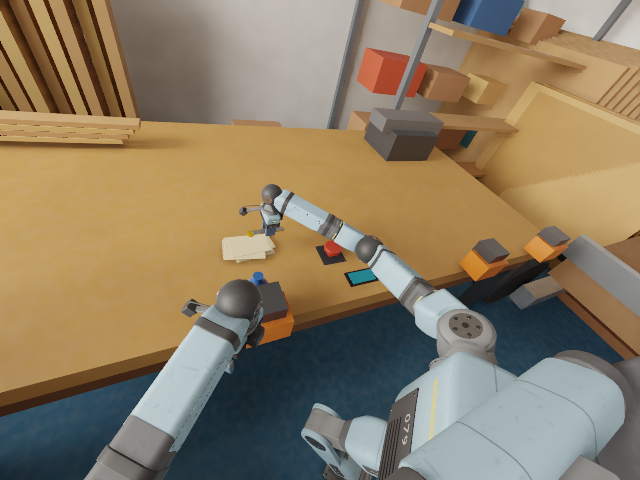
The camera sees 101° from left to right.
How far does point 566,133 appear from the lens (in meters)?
2.56

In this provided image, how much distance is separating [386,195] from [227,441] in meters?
1.57

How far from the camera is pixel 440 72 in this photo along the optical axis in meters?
2.76

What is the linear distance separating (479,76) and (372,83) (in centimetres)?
164.1

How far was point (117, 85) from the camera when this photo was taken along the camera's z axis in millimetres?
2271

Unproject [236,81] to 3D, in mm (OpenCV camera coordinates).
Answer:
(-1009, -1916, 3186)

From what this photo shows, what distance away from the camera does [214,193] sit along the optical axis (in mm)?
1288

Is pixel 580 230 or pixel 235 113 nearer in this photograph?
pixel 580 230

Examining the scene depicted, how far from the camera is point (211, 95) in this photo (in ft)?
10.48

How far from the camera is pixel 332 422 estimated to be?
1003mm

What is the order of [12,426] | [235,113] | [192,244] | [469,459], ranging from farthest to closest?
[235,113]
[12,426]
[192,244]
[469,459]

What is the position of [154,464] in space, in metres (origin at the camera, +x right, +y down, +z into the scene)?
(-0.188, 0.256, 0.300)

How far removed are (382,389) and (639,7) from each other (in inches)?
177.12

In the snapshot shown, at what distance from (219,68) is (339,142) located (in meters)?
2.07

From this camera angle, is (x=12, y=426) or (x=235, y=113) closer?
(x=12, y=426)

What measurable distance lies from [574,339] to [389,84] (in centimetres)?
285.7

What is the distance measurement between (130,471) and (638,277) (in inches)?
86.96

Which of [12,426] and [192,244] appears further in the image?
[12,426]

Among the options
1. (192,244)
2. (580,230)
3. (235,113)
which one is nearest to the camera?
(192,244)

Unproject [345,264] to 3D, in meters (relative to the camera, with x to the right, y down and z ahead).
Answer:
(0.111, 0.107, 1.147)

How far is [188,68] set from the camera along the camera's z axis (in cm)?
292.4

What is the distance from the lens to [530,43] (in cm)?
289.2

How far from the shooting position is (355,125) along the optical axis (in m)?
3.04
